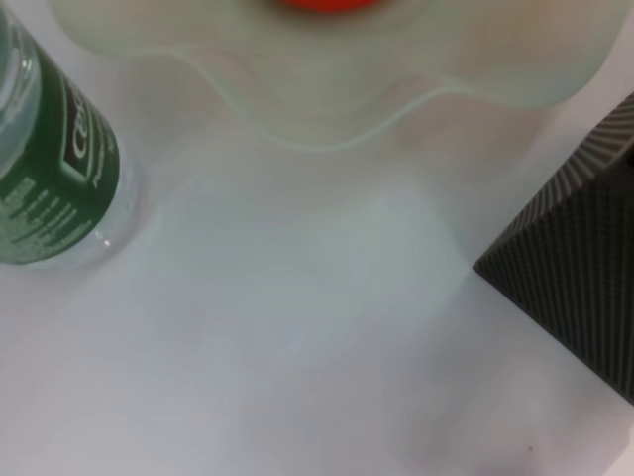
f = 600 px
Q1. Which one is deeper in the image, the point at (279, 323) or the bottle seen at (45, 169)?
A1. point at (279, 323)

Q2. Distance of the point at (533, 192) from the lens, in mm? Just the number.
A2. 218

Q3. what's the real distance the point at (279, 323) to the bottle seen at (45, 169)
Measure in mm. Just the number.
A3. 93

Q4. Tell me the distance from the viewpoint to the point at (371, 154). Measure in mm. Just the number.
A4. 222

